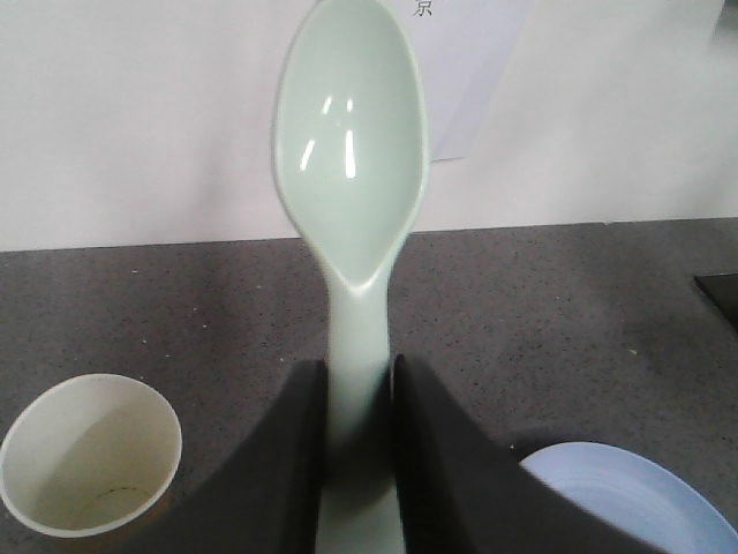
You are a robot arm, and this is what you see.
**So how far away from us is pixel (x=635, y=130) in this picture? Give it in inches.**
25.1

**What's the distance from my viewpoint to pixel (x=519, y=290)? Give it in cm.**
63.1

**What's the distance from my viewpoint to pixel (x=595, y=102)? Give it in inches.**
23.3

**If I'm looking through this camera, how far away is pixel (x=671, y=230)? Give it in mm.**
763

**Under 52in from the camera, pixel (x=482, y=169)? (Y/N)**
Y

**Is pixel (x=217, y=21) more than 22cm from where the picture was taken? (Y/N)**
Y

